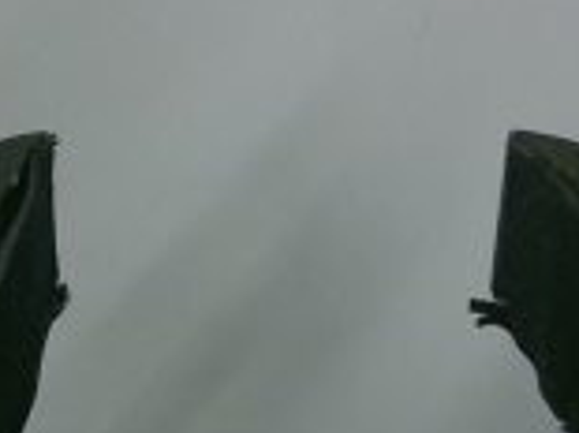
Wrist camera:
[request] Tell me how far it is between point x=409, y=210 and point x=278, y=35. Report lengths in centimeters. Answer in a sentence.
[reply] Going straight from point x=409, y=210 to point x=278, y=35 covers 4.8 centimeters.
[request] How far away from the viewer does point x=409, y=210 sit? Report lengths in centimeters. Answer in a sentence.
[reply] Point x=409, y=210 is at a depth of 17.2 centimeters.
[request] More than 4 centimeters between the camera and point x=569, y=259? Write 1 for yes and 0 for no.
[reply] 1
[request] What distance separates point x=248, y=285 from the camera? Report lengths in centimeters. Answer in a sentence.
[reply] The z-distance from the camera to point x=248, y=285 is 16.7 centimeters.
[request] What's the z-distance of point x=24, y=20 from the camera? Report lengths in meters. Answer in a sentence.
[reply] Measured from the camera, point x=24, y=20 is 0.179 meters away.
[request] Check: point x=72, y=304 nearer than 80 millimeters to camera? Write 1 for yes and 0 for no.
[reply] 0
